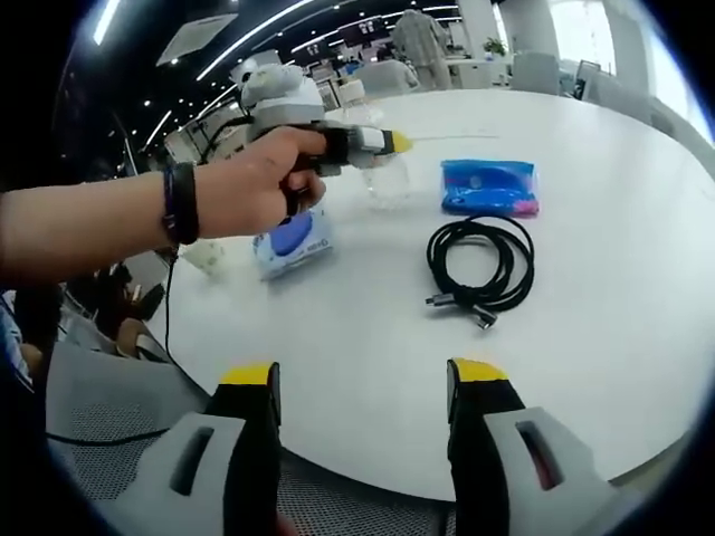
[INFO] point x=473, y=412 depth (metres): 0.06
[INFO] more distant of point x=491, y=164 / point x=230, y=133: point x=230, y=133
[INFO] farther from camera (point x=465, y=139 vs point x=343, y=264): point x=465, y=139
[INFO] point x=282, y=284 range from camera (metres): 0.29
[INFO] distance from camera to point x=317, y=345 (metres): 0.22
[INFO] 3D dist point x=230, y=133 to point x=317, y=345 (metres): 5.42
